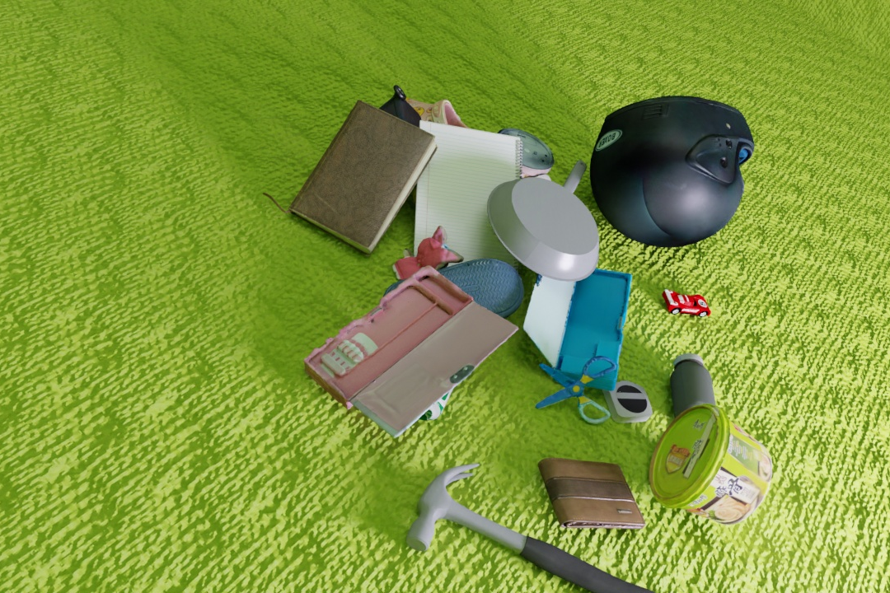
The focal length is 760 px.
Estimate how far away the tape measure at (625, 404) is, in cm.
109.4
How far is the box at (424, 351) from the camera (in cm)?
98.1
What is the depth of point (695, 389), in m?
1.09
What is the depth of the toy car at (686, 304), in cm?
128.3
